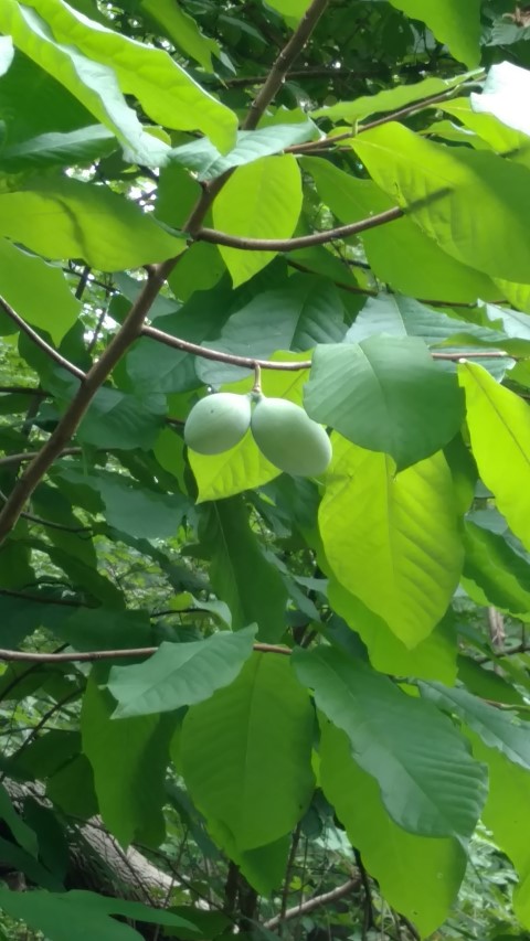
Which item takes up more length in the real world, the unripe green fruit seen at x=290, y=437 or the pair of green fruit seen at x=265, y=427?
the pair of green fruit

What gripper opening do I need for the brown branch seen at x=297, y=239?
8 millimeters

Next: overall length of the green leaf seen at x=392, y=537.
162 millimeters

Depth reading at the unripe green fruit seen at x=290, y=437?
940 millimeters

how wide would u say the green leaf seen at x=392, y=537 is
98 millimeters

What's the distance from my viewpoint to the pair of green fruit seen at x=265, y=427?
951 millimeters

